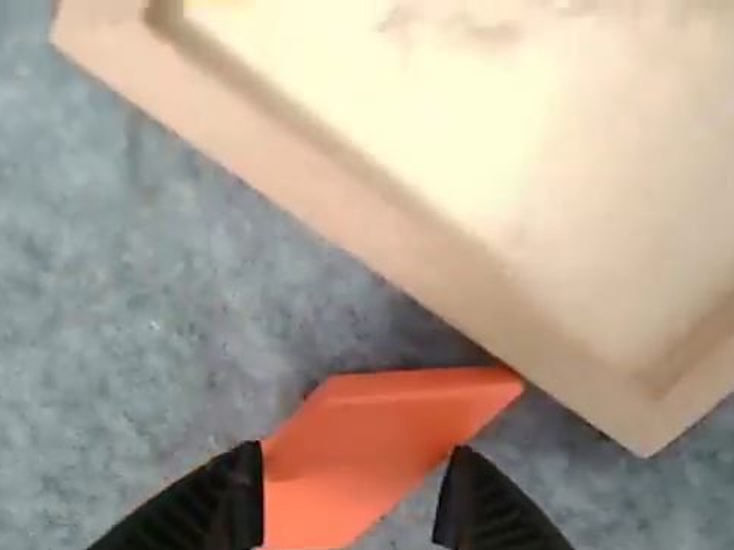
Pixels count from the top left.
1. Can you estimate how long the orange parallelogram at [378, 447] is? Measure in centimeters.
4.8
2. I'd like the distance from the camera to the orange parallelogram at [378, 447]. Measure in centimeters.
12.1
